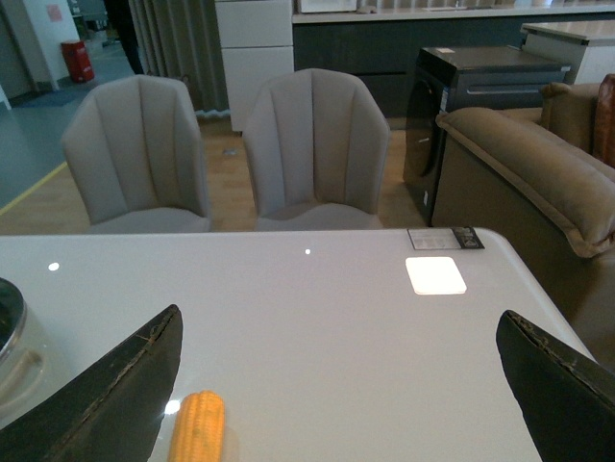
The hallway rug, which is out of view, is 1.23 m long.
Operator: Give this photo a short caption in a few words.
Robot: Robot gripper over a white table
Operator: At what distance from the camera does the cob at 197,427 appear? I need it in centimetres.
Robot: approximately 38.2 cm
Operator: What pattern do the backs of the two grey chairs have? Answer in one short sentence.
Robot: They have wide vertical padded panels divided by seams.
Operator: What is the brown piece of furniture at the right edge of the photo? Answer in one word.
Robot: Sofa
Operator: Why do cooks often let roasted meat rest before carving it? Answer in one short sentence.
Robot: Resting helps the meat keep more of its juices when it is cut.
Operator: wrist camera: gripper needs up or down to point at the cob at 197,427?
Robot: down
Operator: Operator question: is the cob at 197,427 to the gripper's left in this view? (yes/no)
Robot: yes
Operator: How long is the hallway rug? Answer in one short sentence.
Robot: The hallway rug is 1.23 m long.
